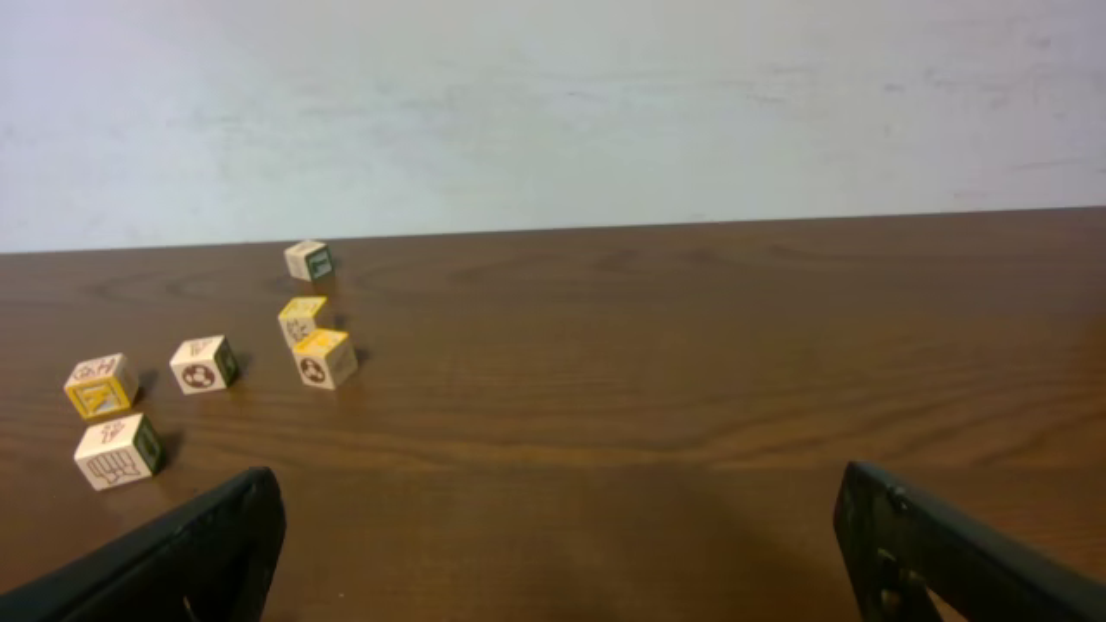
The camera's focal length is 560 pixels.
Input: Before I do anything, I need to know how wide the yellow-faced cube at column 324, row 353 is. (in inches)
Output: 1.6
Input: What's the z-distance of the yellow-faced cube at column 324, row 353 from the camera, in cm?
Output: 39.0
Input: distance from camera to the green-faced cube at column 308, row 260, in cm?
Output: 53.4
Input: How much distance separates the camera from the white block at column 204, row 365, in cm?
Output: 39.0
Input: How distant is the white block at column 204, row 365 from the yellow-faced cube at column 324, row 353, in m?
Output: 0.085
